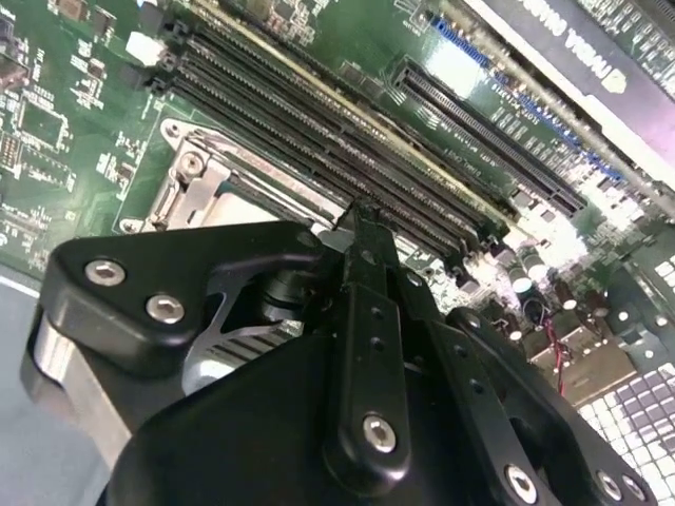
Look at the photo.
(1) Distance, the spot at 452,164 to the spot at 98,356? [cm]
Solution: Just about 13.8cm.
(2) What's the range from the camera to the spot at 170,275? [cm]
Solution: Close to 7.7cm.
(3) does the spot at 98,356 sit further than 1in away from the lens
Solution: yes
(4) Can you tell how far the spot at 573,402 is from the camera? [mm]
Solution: Looks like 192mm.
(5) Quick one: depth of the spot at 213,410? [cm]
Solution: About 6.2cm from the camera.
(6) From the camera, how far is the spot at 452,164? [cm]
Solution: Around 16.4cm.
